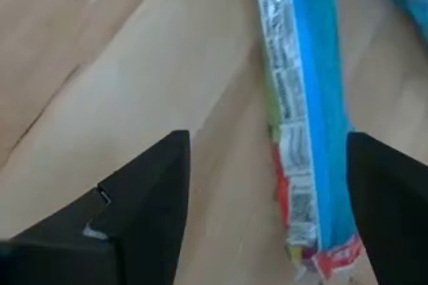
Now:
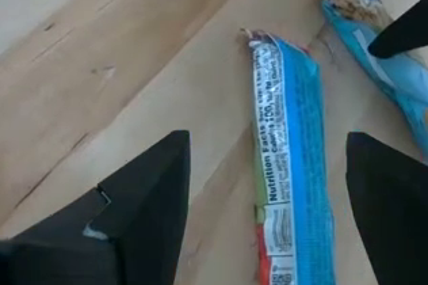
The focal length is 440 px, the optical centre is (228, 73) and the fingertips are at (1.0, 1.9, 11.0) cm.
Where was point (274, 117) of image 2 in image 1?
[282, 29]
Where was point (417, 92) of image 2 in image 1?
out of view
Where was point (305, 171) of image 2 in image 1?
[320, 85]
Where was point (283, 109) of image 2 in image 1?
[292, 19]
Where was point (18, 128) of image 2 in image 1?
[1, 66]
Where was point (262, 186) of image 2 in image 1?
[274, 105]
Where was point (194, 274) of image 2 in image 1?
[208, 200]
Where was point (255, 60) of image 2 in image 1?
out of view
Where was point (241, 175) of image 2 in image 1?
[252, 94]
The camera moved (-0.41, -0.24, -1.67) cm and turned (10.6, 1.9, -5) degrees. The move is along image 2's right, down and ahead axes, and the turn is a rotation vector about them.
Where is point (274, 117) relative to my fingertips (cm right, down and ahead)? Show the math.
In image 1: (282, 29)
Lens distortion: small
With the camera's turn undone = (282, 29) rotated by (-10.6, -1.9, 5) degrees = (267, 115)
Shift in x = 267 - 274 = -7 px, too small to triangulate
Depth ≈ 17.7 cm
Right of the camera = (x - centre x) × depth / focal length = (274 - 228) × 17.7 / 440 = 1.9 cm
Down from the camera = (y - centre y) × depth / focal length = (117 - 73) × 17.7 / 440 = 1.8 cm
Offset = (right, down, depth) - fingertips = (1.9, 1.8, 17.7) - (1.0, 1.9, 11.0) = (0.9, -0.1, 6.7) cm
Between the fingers? no
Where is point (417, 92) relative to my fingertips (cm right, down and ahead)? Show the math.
In image 1: out of view, so can't triangulate
Depth ≈ 21.2 cm
Right of the camera = (x - centre x) × depth / focal length = (417 - 228) × 21.2 / 440 = 9.1 cm
Down from the camera = (y - centre y) × depth / focal length = (92 - 73) × 21.2 / 440 = 0.9 cm
Offset = (right, down, depth) - fingertips = (9.1, 0.9, 21.2) - (1.0, 1.9, 11.0) = (8.1, -1.0, 10.2) cm
Between the fingers? no
